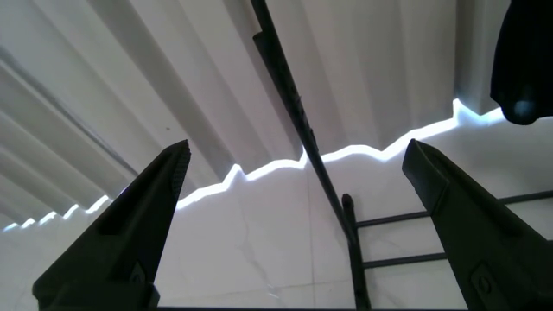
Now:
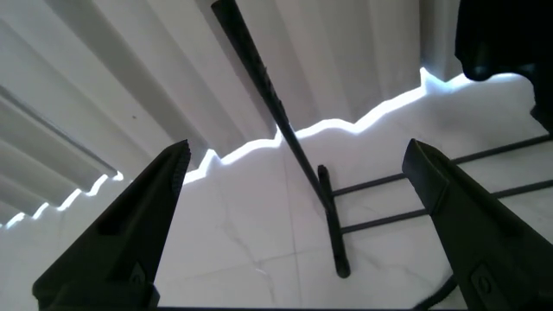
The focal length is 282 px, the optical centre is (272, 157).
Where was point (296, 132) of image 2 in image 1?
[322, 155]
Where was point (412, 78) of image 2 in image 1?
[444, 108]
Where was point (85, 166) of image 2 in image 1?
[114, 174]
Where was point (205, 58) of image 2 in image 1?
[238, 79]
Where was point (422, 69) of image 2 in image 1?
[456, 100]
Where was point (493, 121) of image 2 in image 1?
[536, 161]
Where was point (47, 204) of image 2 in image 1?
[77, 206]
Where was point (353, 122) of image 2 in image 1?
[381, 149]
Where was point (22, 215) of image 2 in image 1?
[53, 214]
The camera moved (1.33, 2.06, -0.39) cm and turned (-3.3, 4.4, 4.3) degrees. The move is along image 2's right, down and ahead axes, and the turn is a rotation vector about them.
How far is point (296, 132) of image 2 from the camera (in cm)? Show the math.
In image 1: (322, 155)
Lens distortion: small
Without the rotation = (322, 155) rotated by (3.3, -4.4, -4.3) degrees = (299, 136)
Disparity in y = 136 - 132 = 4 px, too small to triangulate
Depth by eye ≈ 115.4 cm
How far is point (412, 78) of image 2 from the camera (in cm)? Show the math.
In image 1: (444, 108)
Lens distortion: small
Without the rotation = (444, 108) rotated by (3.3, -4.4, -4.3) degrees = (413, 82)
Disparity in y = 82 - 78 = 4 px, too small to triangulate
Depth by eye ≈ 95.5 cm
